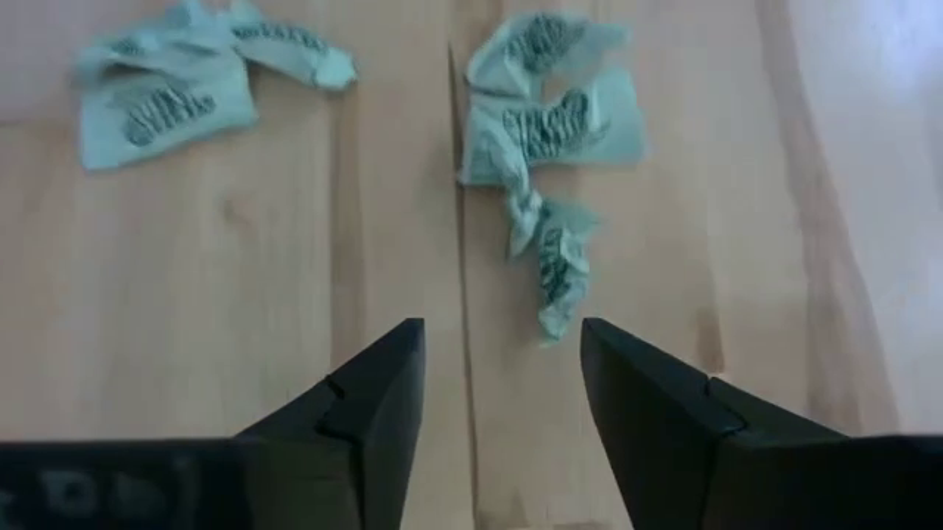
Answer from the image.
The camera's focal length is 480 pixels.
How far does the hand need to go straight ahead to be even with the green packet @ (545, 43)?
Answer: 8.5 cm.
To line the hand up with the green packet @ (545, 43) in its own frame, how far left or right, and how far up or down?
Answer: 1.6 cm to the right, 6.8 cm up.
